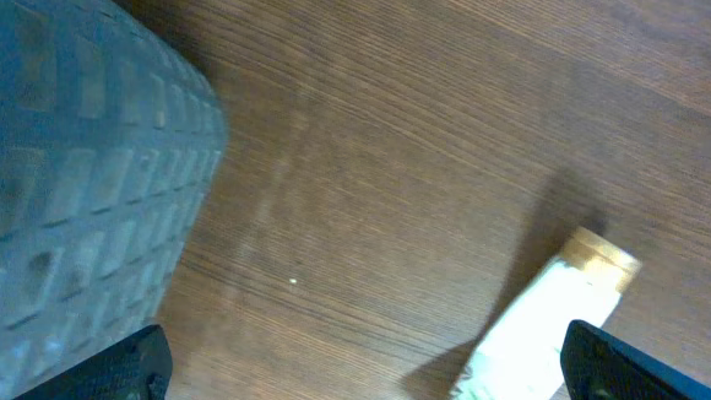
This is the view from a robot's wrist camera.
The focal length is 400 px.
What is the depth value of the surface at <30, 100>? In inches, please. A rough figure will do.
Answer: 4
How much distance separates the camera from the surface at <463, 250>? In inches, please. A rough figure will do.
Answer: 12
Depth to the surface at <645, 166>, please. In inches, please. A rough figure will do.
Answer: 12
